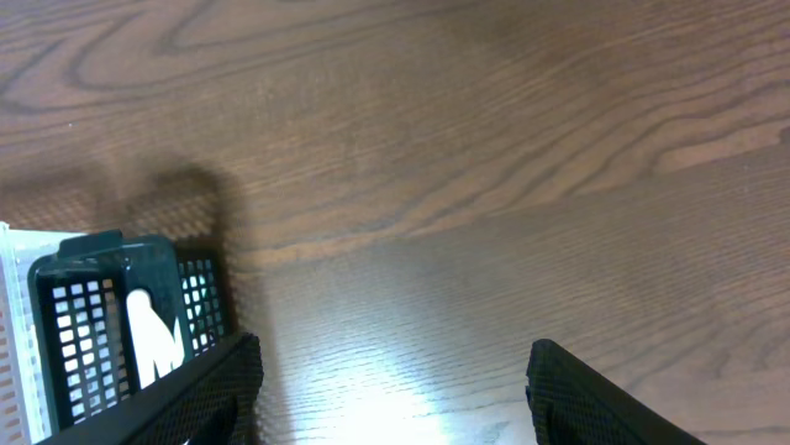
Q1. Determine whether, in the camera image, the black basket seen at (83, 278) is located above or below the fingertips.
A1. above

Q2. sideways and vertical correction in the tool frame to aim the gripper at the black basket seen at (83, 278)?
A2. 0.279 m to the left / 0.124 m down

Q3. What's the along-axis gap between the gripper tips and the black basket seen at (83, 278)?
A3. 0.229 m

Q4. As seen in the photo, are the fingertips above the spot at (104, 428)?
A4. yes

